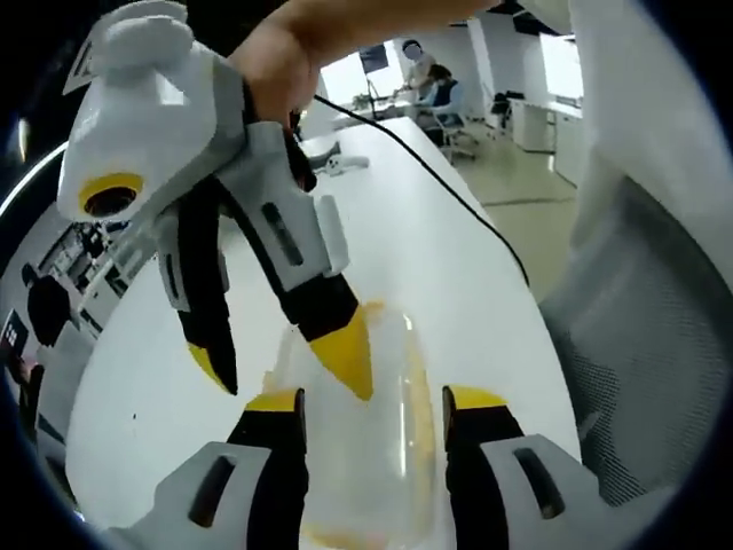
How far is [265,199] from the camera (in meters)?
0.078

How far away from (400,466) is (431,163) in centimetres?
65.0

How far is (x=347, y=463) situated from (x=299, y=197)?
7.99 inches

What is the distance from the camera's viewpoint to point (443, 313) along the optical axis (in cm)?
25.5

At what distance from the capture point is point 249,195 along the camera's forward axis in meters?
0.077

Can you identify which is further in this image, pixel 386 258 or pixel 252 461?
pixel 386 258

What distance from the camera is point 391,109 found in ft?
8.267

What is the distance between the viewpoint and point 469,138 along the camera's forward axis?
3.411 m

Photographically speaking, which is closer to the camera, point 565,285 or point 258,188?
point 258,188

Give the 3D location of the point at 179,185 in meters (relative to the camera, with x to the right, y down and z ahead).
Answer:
(-0.073, -0.034, 0.065)

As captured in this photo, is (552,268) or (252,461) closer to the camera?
(252,461)

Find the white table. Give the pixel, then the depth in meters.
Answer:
[435, 264], 0.314 meters

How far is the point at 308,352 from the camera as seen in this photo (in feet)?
0.838

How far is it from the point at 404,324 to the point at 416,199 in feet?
0.939

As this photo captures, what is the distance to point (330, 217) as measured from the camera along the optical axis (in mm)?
87

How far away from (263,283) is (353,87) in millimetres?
5086

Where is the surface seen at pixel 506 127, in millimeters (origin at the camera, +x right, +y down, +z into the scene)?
(2253, -2477, 3065)

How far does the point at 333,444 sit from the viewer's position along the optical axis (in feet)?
0.577

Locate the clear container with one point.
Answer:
(355,447)
